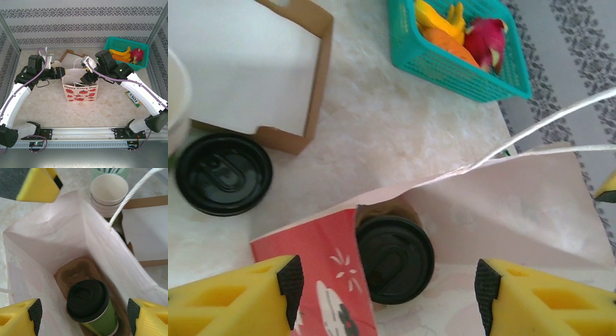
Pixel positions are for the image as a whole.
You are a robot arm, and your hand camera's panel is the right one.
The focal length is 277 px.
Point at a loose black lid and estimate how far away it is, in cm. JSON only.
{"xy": [224, 173], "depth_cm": 29.8}
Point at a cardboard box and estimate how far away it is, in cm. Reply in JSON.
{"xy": [314, 79], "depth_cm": 40.7}
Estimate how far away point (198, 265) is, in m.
0.278
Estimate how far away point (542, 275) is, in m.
0.077
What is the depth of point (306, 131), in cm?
36.9
